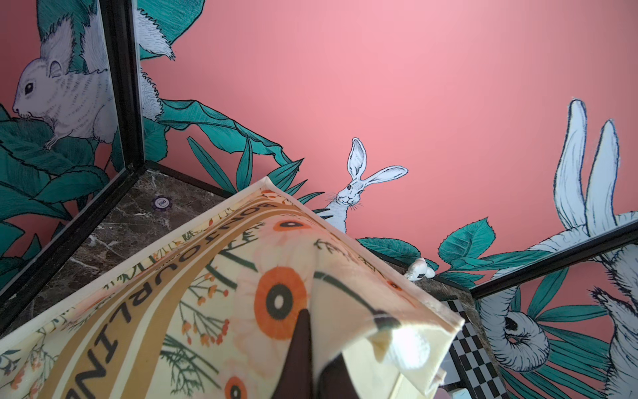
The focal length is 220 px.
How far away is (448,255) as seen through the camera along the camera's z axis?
753 millimetres

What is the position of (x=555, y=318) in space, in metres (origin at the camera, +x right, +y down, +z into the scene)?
(0.717, 0.346, 0.659)

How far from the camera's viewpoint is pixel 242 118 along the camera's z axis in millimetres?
484

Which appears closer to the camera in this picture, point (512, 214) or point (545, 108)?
point (545, 108)

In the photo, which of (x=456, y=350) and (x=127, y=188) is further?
(x=456, y=350)

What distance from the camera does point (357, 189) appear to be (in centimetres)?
59.4

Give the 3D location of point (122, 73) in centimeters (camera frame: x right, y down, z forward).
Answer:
(-34.6, -20.4, 40.5)

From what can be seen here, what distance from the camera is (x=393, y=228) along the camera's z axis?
0.69 meters

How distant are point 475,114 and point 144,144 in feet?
2.44

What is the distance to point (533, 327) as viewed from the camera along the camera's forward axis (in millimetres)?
697

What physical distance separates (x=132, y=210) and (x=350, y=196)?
0.50 meters

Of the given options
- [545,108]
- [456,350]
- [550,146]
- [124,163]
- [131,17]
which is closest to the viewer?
[131,17]

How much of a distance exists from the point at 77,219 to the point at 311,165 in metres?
0.50

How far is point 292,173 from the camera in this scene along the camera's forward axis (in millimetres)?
572

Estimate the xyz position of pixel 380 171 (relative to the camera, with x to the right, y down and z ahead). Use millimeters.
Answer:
(166, -52, 551)

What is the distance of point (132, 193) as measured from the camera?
49.3cm

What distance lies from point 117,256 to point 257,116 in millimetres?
365

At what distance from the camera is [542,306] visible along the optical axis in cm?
69.4

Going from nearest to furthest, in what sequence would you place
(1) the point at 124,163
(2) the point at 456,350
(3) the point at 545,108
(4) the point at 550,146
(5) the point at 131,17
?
1. (5) the point at 131,17
2. (3) the point at 545,108
3. (4) the point at 550,146
4. (1) the point at 124,163
5. (2) the point at 456,350

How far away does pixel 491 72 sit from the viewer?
393mm

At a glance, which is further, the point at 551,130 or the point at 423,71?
the point at 551,130

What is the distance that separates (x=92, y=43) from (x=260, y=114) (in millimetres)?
275

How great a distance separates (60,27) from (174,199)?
0.32 meters
